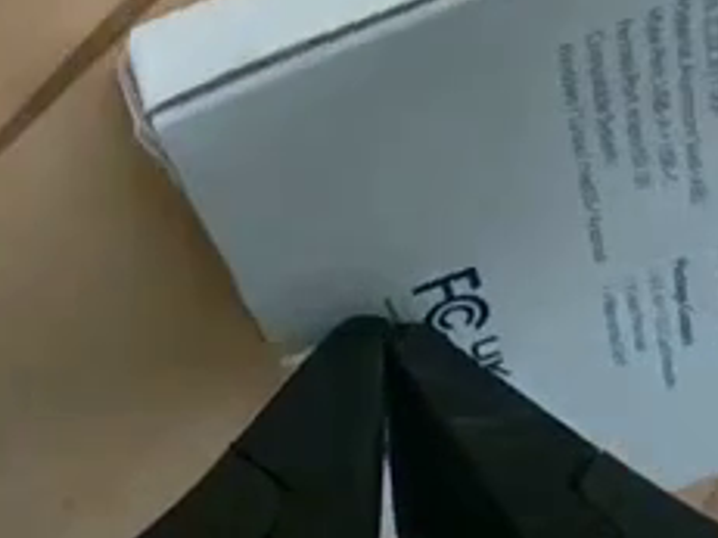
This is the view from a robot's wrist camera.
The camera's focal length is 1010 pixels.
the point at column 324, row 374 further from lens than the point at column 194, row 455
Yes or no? No
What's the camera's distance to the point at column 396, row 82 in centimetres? 9.3 cm
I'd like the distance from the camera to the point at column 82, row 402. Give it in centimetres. 10.9 cm
